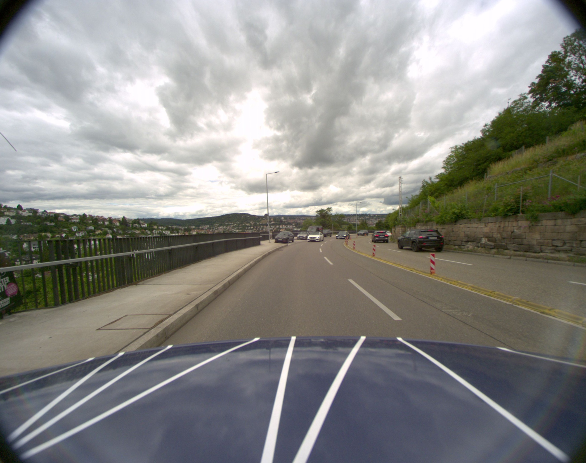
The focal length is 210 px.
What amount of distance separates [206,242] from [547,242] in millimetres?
15633

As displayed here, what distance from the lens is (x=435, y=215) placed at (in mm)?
18602

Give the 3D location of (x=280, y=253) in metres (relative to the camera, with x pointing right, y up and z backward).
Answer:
(-1.02, -1.49, -15.76)

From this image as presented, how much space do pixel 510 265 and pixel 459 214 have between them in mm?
5767

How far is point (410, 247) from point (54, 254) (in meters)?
17.6

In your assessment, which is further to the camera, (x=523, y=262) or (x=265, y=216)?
(x=265, y=216)

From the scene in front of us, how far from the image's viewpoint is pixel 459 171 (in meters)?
25.1

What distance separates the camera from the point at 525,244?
9.75 m

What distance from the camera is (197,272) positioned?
7.91 meters

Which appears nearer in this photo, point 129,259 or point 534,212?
point 129,259

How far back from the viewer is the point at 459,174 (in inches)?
943

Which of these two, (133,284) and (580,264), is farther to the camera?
(580,264)

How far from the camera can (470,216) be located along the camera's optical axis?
13350 millimetres

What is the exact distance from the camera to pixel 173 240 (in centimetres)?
788

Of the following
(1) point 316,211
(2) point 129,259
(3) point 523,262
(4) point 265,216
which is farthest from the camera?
(1) point 316,211

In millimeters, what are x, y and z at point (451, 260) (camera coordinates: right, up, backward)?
(8338, -1419, -10923)

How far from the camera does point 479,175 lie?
924 inches

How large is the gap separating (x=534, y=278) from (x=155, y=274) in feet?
40.6

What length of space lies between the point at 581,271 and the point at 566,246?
1287mm

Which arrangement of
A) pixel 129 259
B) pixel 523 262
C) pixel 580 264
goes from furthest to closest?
1. pixel 523 262
2. pixel 580 264
3. pixel 129 259

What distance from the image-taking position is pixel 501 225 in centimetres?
1092

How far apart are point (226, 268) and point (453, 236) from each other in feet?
50.7

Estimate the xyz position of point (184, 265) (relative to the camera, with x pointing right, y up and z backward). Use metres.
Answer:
(-4.57, -1.33, -8.56)
